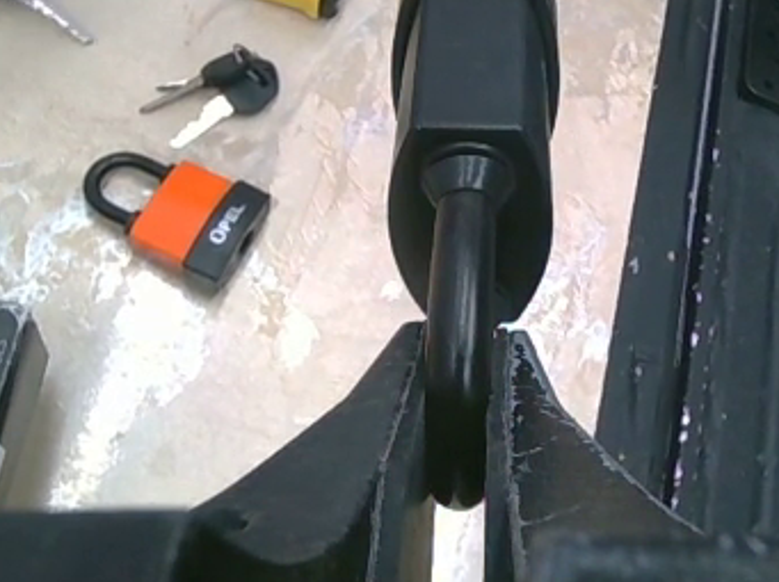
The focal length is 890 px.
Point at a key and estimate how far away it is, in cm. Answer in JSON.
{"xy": [250, 97], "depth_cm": 40.9}
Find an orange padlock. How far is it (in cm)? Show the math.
Position in the image: (197, 222)
Edges: (89, 168), (247, 247)
Apparent span = sqrt((247 - 89)^2 + (247 - 168)^2) = 177 px
True span: about 7.5 cm
Depth = focal length * true span / apparent span = 890 * 7.5 / 177 = 37.7 cm
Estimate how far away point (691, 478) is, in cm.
40.7
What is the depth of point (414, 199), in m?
0.128
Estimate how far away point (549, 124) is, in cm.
13.7
